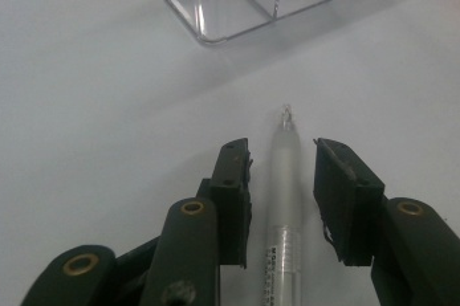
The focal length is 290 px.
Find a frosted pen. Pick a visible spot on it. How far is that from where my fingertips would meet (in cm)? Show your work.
Where the fingertips would meet: at (279, 175), depth ≈ 11.2 cm
Frosted pen: at (277, 305), depth ≈ 8.5 cm
Ahead = object depth − fingertip depth = 8.5 − 11.2 = -2.7 cm
Right of the fingertips ≈ -0.3 cm
Down from the fingertips ≈ 3.7 cm
Distance = √(ahead² + right² + down²) = √((-2.7)² + (-0.3)² + 3.7²) = 4.6 cm
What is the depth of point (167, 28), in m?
0.15
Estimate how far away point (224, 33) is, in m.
0.15
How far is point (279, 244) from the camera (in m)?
0.10
